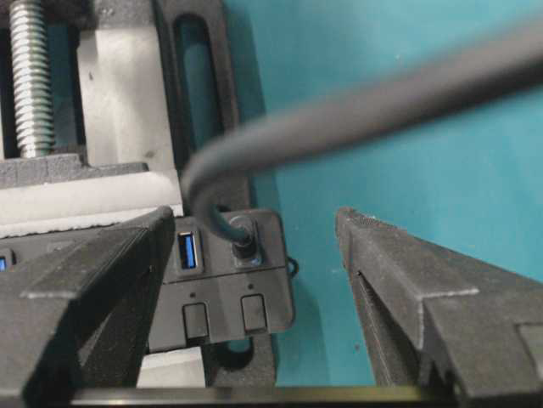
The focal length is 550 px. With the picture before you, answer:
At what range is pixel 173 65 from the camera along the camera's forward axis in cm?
25.1

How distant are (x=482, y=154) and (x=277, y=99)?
4.24 inches

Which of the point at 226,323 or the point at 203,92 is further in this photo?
the point at 203,92

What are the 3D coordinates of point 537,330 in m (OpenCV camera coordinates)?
(0.039, 0.017, 0.080)

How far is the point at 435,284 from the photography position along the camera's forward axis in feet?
0.31

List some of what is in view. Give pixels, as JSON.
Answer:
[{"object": "small black USB plug", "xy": [239, 239]}]

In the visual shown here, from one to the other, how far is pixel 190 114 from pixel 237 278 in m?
0.10

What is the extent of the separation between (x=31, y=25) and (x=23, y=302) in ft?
0.53

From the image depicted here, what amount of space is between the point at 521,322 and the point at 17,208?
164 mm

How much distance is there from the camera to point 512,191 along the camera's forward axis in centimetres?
27.8

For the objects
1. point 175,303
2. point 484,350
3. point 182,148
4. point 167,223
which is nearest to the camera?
point 484,350

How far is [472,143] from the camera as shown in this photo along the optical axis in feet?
0.92

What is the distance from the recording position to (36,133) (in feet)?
0.67

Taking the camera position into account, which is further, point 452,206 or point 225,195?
point 452,206

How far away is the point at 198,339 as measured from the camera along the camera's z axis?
0.19 meters

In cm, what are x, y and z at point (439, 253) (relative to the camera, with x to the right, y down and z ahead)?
(3.3, 0.8, 10.7)

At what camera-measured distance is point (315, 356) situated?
9.84 inches

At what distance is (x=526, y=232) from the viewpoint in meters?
0.28
